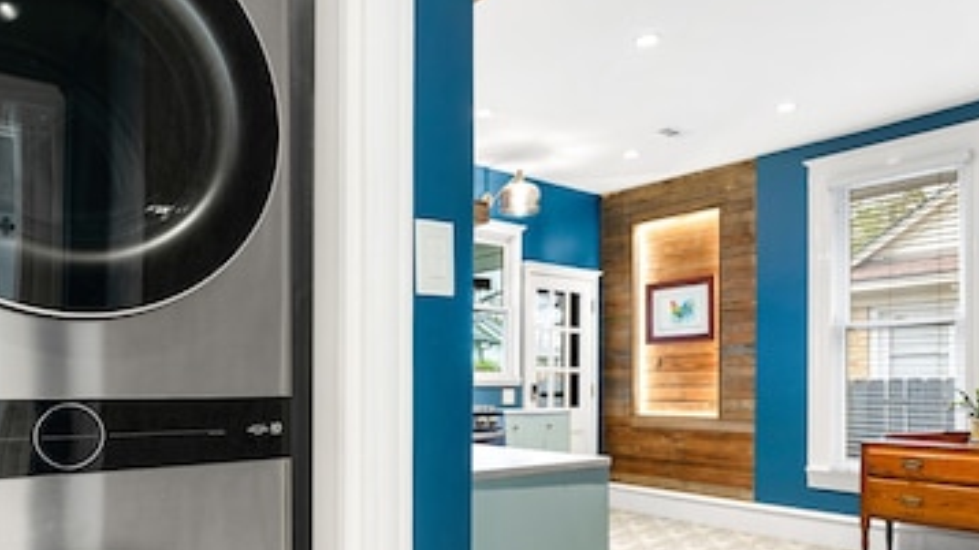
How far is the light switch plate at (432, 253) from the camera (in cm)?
124.0
